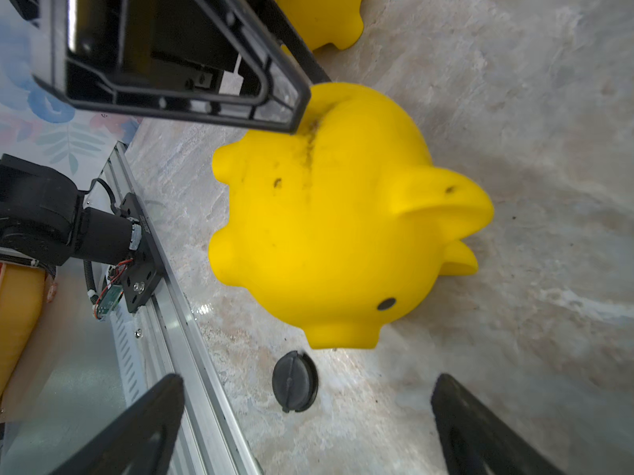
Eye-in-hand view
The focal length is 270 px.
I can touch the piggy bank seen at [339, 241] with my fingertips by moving 0 inches right, 2 inches up and 1 inch forward.
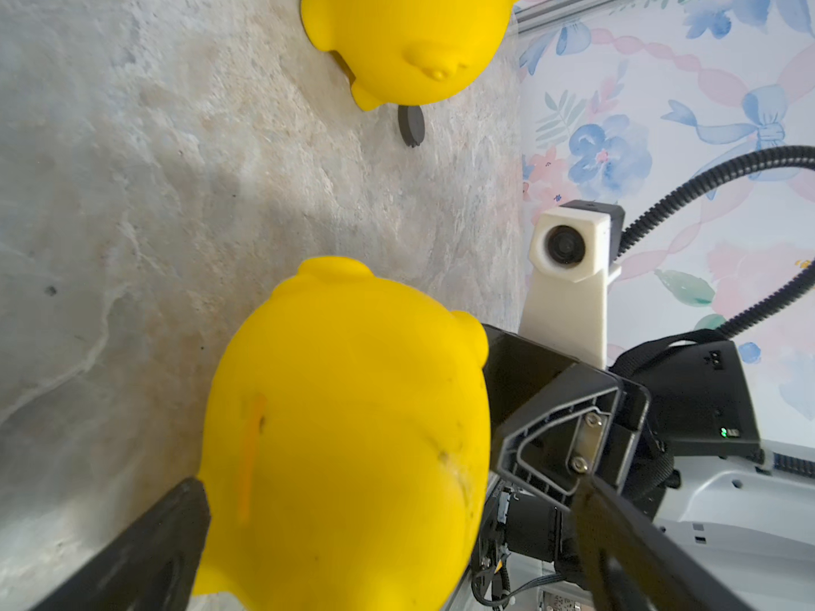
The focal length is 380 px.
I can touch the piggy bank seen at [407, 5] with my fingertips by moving 0 inches right, 4 inches up and 6 inches forward.
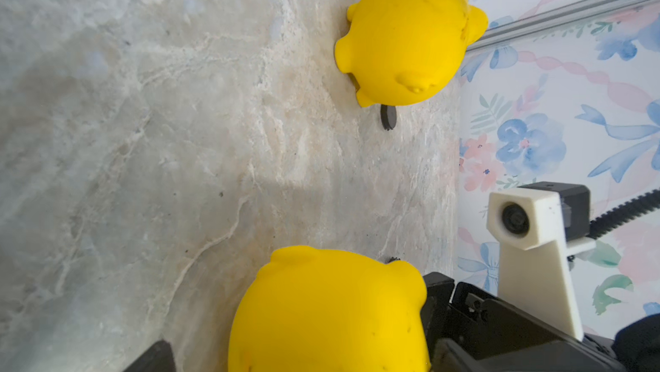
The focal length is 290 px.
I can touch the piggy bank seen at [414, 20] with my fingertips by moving 3 inches right, 4 inches up and 7 inches forward.
